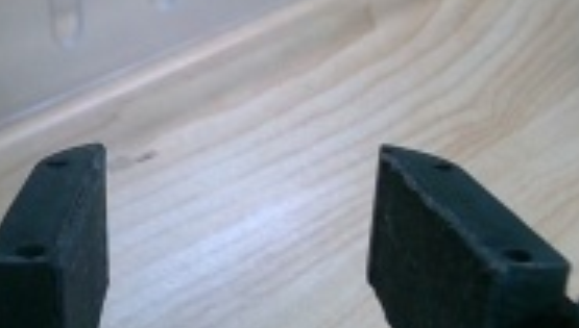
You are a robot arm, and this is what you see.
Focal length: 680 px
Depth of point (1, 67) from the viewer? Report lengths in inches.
7.7 inches
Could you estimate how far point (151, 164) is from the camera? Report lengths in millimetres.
222 millimetres
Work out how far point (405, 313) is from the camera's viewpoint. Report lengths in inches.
3.9 inches
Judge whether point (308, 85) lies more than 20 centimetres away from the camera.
yes
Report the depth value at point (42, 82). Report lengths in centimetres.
21.2 centimetres
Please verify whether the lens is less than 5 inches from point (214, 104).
no
